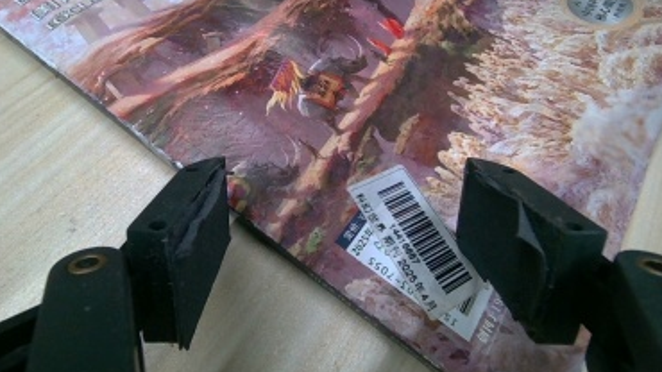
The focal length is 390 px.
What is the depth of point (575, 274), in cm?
6.6
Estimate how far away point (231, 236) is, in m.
0.108
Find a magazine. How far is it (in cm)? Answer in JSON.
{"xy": [340, 68], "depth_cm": 13.8}
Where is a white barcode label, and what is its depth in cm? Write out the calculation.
Position in the image: (412, 233)
Edge pixels: (374, 177), (457, 302)
Size in pixels = sqrt((457 - 374)**2 + (302 - 177)**2) = 150 px
Actual size ~ 4.1 cm
Distance = focal length * actual size / size in pixels = 390 * 4.1 / 150 = 10.7 cm
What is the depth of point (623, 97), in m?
0.146
